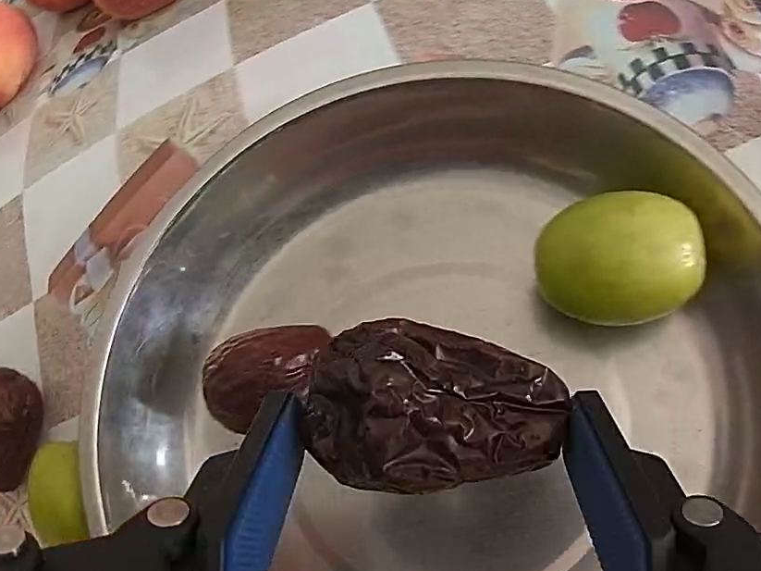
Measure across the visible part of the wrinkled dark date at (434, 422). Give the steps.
Real span ≈ 3.4 cm
Edge pixels: (426, 494), (446, 330)
Span in pixels = sqrt((446 - 426)^2 + (494 - 330)^2) = 165 px
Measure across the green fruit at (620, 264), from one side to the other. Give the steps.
Real span ≈ 3.8 cm
Edge pixels: (613, 192), (626, 326)
Span in pixels = sqrt((626 - 613)^2 + (326 - 192)^2) = 135 px
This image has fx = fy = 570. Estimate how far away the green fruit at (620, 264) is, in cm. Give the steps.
Distance from the camera = focal length * real span / span in pixels = 570 * 3.8 / 135 = 16.0 cm
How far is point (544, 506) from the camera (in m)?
0.158
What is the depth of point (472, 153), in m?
0.193
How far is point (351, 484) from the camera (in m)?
0.106
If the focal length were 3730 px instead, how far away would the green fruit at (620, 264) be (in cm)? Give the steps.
Distance from the camera = focal length * real span / span in pixels = 3730 * 3.8 / 135 = 105.0 cm
